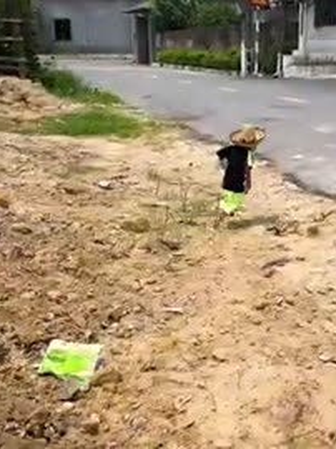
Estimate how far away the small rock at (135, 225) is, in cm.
579.3
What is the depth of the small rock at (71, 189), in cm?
688.5
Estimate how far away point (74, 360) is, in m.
3.613
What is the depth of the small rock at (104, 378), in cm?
349.4
